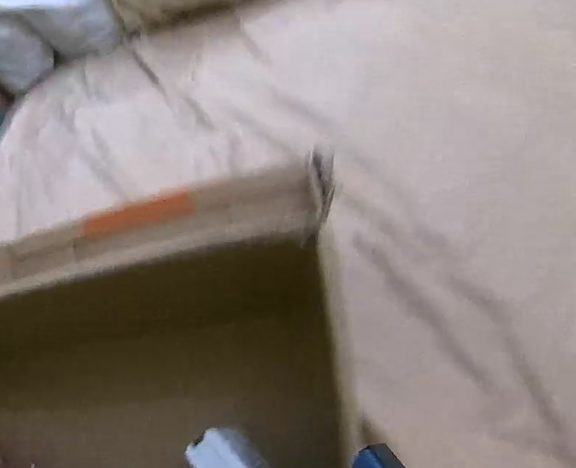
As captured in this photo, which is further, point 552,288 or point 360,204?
point 360,204

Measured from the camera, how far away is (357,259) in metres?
0.33

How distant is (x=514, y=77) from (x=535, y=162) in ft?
0.49

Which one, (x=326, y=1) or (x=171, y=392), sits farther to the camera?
(x=326, y=1)

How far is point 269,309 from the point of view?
0.829 feet

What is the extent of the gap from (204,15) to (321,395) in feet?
2.58

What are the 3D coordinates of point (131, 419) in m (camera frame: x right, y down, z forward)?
(-0.093, 0.112, 0.247)

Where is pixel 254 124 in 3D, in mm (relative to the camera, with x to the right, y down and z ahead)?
(-32, -119, 486)

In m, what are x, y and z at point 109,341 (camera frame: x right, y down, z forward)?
(-0.114, 0.068, 0.268)

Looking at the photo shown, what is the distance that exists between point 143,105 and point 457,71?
16.42 inches

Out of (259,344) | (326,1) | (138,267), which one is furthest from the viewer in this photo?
(326,1)

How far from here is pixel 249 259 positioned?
0.18 metres

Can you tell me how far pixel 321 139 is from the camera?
0.44m

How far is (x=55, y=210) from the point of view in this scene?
46.9cm

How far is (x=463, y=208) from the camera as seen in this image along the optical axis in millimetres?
341

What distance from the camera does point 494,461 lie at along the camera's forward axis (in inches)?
8.63

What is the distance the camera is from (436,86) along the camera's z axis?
45.8cm

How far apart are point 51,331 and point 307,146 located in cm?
29.2

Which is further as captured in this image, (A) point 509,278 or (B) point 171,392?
(A) point 509,278

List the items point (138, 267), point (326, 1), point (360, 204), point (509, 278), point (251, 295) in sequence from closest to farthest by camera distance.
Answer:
point (138, 267), point (251, 295), point (509, 278), point (360, 204), point (326, 1)

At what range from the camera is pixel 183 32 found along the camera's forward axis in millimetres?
776

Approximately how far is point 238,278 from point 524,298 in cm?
20.3

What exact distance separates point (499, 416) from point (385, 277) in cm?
12.5
